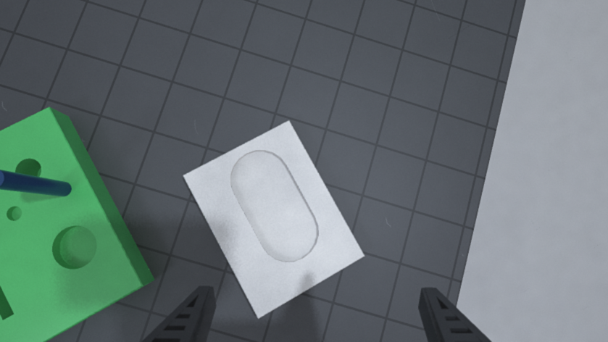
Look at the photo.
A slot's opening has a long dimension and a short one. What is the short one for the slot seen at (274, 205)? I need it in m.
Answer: 0.04 metres.
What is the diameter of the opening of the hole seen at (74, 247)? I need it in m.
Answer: 0.02 metres.
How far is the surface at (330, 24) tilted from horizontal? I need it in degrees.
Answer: 0 deg.
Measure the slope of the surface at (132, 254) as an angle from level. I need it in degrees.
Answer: 90 deg.
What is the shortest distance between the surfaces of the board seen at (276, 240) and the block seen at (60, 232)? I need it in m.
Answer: 0.04 metres.
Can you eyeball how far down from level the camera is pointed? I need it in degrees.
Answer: 82 deg.
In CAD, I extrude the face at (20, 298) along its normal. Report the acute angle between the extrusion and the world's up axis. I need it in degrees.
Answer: 0 deg.
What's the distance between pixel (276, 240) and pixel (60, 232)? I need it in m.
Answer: 0.12 metres.
